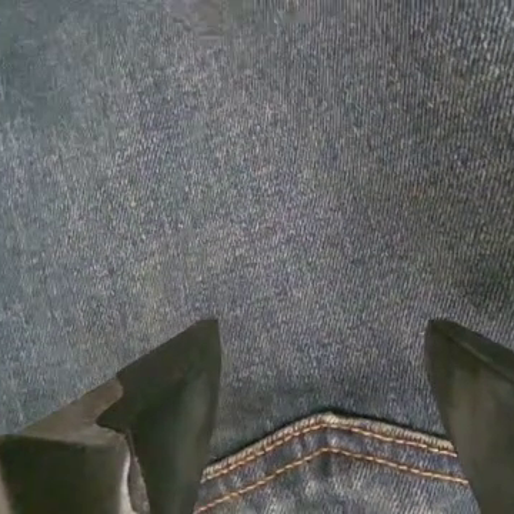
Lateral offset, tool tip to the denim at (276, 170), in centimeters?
left: 1.1 cm

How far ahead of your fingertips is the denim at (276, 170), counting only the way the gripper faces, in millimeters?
24 mm

